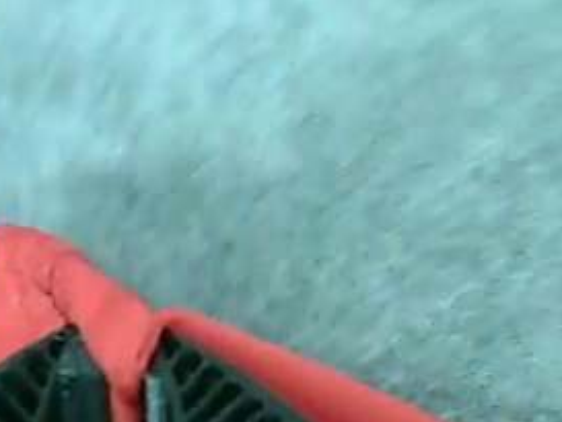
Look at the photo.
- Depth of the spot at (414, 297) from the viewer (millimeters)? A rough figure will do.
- It's about 171 millimeters away.
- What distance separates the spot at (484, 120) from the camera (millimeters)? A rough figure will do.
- The depth is 168 millimeters.
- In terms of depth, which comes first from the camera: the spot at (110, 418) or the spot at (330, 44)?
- The closer one is the spot at (110, 418).
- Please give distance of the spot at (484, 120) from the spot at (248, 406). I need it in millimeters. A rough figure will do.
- Just about 81 millimeters.
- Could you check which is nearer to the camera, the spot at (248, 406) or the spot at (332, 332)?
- The spot at (248, 406).
